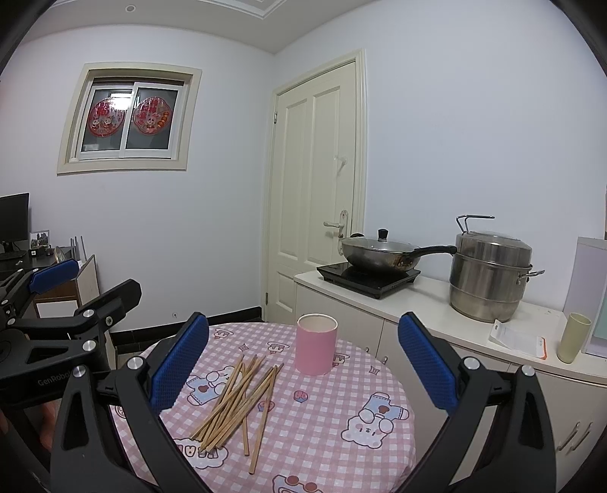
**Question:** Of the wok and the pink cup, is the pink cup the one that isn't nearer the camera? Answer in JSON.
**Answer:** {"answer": "no"}

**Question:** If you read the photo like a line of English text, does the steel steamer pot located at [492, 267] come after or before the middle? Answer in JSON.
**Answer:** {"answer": "after"}

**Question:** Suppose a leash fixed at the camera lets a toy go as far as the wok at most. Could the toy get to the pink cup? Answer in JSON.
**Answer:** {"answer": "yes"}

